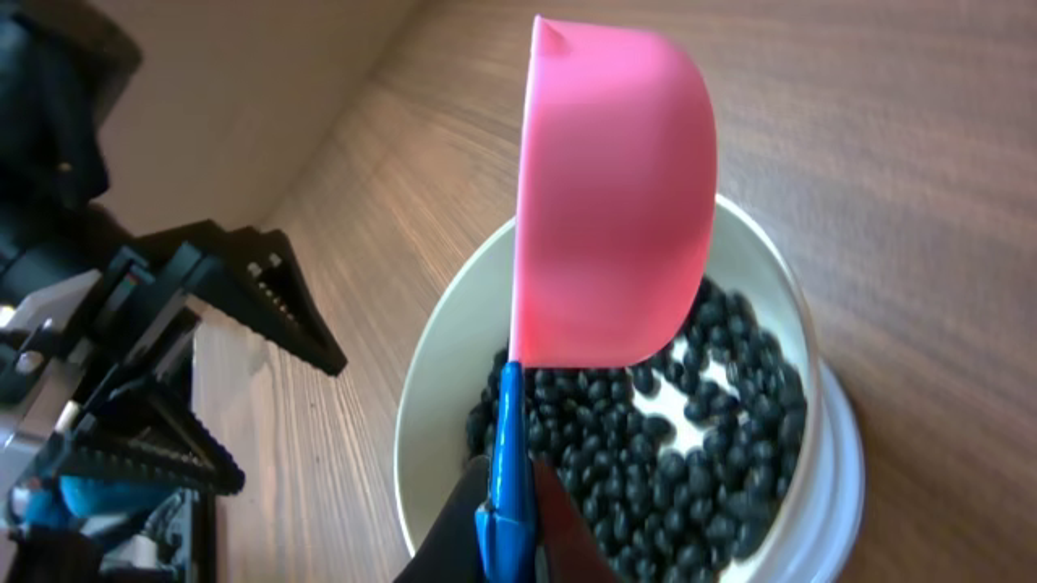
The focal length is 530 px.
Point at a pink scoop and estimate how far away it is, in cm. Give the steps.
Position in the image: (618, 170)
Endpoints: (519, 190), (713, 205)
Size in pixels = √((713 - 519)² + (205 - 190)²) = 195 px
True size ≈ 3.6 cm
Distance from the camera = focal length · true size / size in pixels = 530 · 3.6 / 195 = 9.8 cm
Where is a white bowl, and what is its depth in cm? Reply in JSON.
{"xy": [465, 329], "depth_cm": 24.9}
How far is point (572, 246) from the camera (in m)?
0.096
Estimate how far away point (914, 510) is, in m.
0.184
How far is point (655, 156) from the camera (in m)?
0.093
